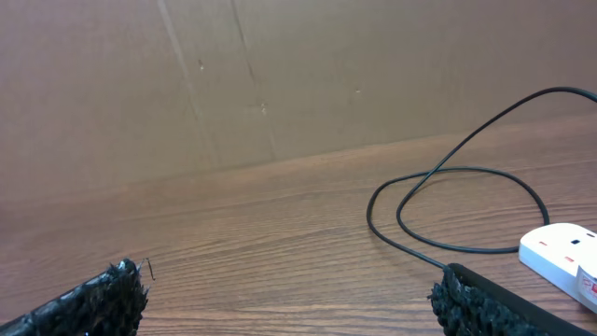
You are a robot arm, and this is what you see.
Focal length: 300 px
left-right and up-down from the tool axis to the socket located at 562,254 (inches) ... right 9 / down 4
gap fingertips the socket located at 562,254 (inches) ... 11
